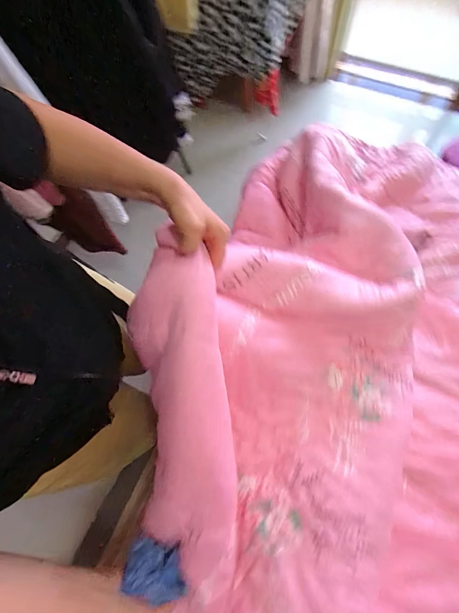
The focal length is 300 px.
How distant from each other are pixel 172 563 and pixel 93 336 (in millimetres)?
364

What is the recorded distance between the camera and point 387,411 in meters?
0.617

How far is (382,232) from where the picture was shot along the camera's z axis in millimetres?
627

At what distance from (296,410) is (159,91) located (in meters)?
1.144

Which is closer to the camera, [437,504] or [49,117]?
[49,117]

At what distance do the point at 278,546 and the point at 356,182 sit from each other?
3.191 ft

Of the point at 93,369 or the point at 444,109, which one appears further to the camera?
the point at 444,109

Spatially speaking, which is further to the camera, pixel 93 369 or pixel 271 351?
pixel 271 351

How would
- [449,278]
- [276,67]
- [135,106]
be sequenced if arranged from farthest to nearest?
[276,67], [135,106], [449,278]

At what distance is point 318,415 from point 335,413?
0.122 feet

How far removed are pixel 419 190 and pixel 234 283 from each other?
2.477 feet

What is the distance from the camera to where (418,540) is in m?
0.619

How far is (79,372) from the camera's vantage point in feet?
1.558

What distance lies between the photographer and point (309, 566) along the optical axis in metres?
0.542

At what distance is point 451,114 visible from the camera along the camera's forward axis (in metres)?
1.828

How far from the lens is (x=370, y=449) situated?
0.596m

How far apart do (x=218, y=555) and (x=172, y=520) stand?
0.088 meters

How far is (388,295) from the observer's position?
0.589m

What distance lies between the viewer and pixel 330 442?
0.595m

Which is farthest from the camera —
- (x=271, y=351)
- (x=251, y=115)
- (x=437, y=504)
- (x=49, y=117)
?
(x=251, y=115)

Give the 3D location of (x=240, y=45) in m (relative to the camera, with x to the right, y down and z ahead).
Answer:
(0.051, -1.184, 1.299)

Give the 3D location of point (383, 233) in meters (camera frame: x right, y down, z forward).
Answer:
(0.335, -0.159, 0.627)

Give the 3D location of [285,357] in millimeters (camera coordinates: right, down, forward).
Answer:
(108, 94, 571)
